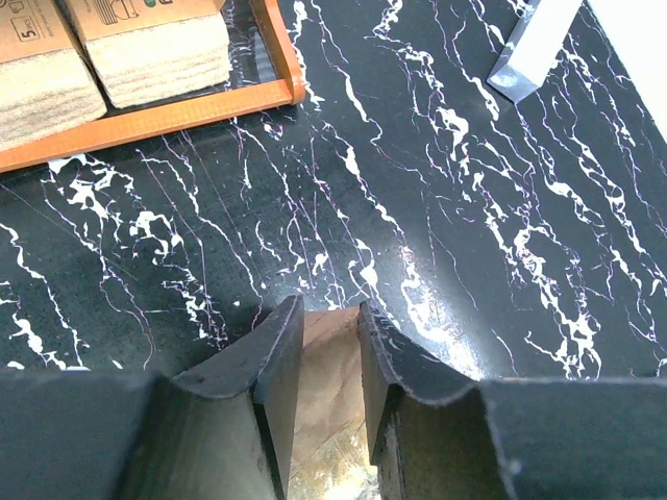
Operator: Guess how far pixel (x=414, y=230) is from the lens.
Options: 9.2 cm | 39.6 cm | 14.9 cm | 24.3 cm
Robot: 39.6 cm
Operator: What's the length of the vector from pixel (x=31, y=69) to pixel (x=414, y=230)?
Options: 32.2 cm | 16.6 cm | 62.4 cm
Robot: 32.2 cm
Operator: Determine the additional camera distance of pixel (x=557, y=232) over pixel (x=31, y=69).
Options: 17.3 cm | 8.4 cm | 4.1 cm | 35.4 cm
Robot: 17.3 cm
Operator: What's the length of the vector from pixel (x=594, y=304) to pixel (x=482, y=180)?
Options: 11.8 cm | 7.6 cm | 28.6 cm | 18.3 cm
Robot: 18.3 cm
Operator: the depth at pixel (x=442, y=179)?
Options: 8.7 cm | 89.7 cm | 18.9 cm | 41.2 cm
Robot: 41.2 cm
Operator: Any idea how far pixel (x=505, y=171) is from pixel (x=442, y=179)?
Options: 3.7 cm | 16.4 cm | 1.8 cm | 7.8 cm
Robot: 7.8 cm
